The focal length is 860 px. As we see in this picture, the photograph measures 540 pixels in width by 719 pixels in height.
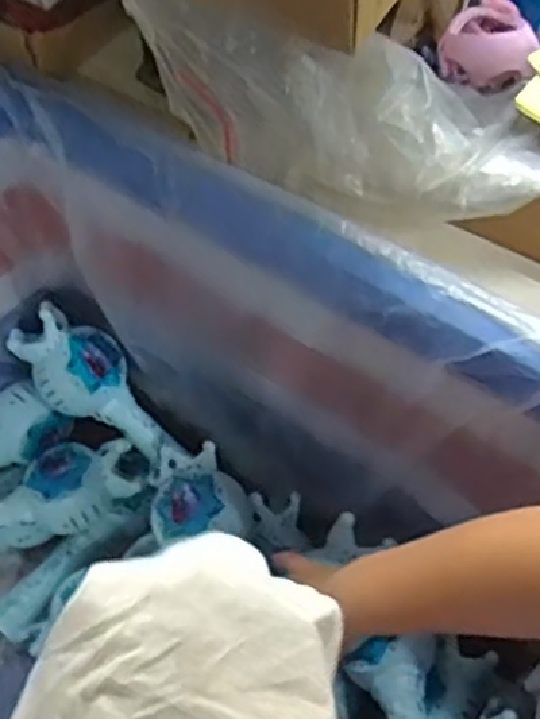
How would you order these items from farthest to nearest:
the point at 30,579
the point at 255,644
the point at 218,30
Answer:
the point at 30,579
the point at 218,30
the point at 255,644

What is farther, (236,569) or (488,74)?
(488,74)

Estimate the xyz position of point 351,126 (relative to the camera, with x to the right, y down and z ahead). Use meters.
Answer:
(0.047, -0.134, 0.499)

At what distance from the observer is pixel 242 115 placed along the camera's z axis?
52.3 centimetres

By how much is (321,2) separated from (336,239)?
5.52 inches

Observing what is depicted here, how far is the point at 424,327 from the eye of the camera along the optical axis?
497mm

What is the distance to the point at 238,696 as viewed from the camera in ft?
0.965

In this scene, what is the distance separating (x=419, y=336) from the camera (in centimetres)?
50.6

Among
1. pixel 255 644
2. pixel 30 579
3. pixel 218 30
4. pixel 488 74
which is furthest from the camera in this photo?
pixel 30 579

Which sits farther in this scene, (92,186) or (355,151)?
(92,186)

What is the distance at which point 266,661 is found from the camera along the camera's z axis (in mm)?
304

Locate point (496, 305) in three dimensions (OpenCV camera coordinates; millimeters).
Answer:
(126, -30, 476)

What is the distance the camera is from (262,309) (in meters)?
0.593

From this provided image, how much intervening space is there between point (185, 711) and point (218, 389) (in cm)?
45.5

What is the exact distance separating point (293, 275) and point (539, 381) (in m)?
0.166

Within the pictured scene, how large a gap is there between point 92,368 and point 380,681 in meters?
0.358

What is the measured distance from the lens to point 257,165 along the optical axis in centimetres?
55.0

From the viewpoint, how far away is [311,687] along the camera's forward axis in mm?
303

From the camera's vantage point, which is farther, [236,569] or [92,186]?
[92,186]

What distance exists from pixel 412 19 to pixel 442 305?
231mm

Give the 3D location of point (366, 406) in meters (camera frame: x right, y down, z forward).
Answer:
(0.068, 0.033, 0.600)

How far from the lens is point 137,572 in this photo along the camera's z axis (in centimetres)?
31.1

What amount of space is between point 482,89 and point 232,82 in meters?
0.207
